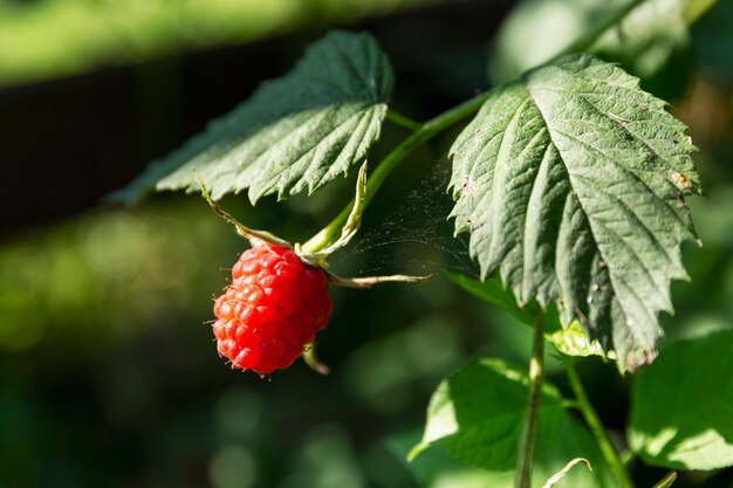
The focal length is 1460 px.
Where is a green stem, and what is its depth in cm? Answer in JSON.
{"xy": [394, 164], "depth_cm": 24.4}
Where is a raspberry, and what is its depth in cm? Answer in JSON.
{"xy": [269, 309], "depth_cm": 23.9}
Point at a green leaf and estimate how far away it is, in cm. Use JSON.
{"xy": [580, 198], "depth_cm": 21.9}
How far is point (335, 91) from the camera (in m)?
0.28
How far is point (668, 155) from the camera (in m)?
0.22
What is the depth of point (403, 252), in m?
0.27
